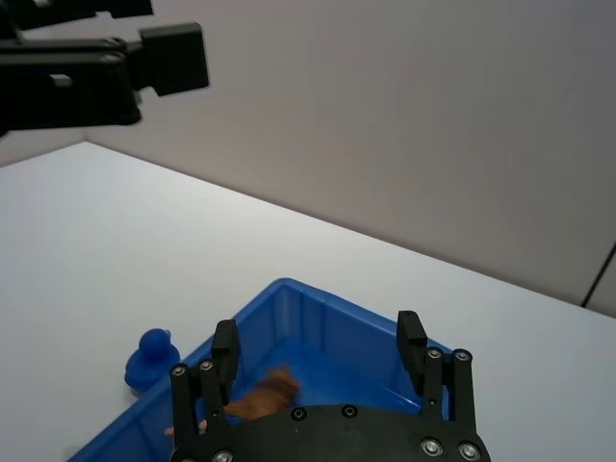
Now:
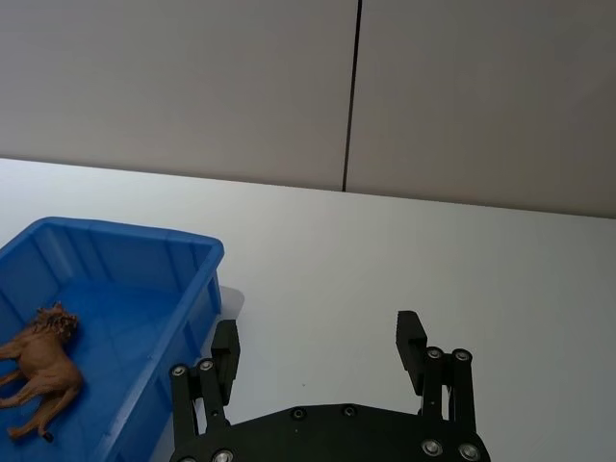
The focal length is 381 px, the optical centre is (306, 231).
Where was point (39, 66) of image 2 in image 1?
[291, 122]
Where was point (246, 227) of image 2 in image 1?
[464, 326]
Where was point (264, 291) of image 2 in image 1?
[488, 420]
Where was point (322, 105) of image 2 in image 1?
[590, 208]
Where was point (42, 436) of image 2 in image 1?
out of view
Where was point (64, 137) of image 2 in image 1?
[290, 183]
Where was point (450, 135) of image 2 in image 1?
out of view
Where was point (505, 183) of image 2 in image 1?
out of view
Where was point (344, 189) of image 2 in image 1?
[584, 304]
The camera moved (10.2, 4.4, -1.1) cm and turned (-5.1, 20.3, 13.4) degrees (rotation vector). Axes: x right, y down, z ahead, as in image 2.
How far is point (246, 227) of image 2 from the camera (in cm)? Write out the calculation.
In image 1: (464, 326)
Lens distortion: small
Without the rotation = (464, 326) rotated by (5.1, -20.3, -13.4) degrees = (333, 264)
Shift in x = 333 − 246 = 87 px
Pixels from centre = 333 − 306 = 27 px
Depth = (focal length × move right − pixels from centre × move ahead) / shift = (381 × 10.2 − 27 × (-1.1)) / 87 = (3886.2 − (-29.7)) / 87 = 3915.9 / 87 = 45.0 cm
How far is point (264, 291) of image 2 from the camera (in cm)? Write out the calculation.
In image 1: (488, 420)
Lens distortion: small
Without the rotation = (488, 420) rotated by (5.1, -20.3, -13.4) degrees = (367, 336)
Shift in x = 367 − 264 = 103 px
Pixels from centre = 367 − 306 = 61 px
Depth = (focal length × move right − pixels from centre × move ahead) / shift = (381 × 10.2 − 61 × (-1.1)) / 103 = (3886.2 − (-67.1)) / 103 = 3953.3 / 103 = 38.4 cm
